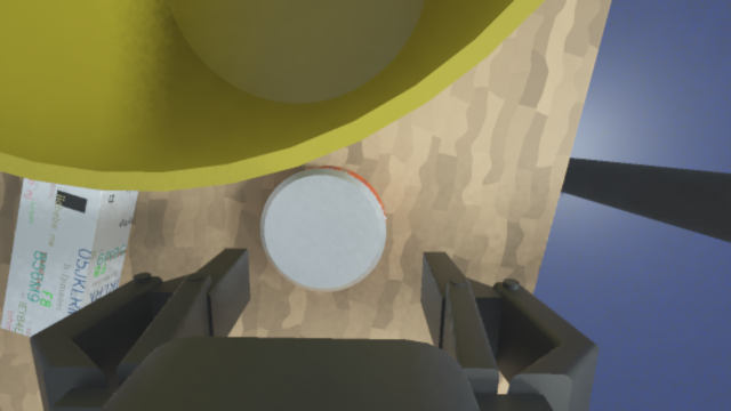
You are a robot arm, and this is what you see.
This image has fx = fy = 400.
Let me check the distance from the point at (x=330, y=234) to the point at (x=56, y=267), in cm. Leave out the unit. 19
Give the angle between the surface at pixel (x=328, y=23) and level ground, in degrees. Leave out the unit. 0
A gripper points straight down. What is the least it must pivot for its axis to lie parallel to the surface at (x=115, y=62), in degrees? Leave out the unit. 13
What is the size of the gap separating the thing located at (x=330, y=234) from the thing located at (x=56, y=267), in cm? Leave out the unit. 10
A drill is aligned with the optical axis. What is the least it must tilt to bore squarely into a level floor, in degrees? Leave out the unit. 10
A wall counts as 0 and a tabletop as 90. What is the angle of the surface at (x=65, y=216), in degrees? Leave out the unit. 90
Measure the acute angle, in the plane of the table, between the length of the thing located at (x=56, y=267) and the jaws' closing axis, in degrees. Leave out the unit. 74
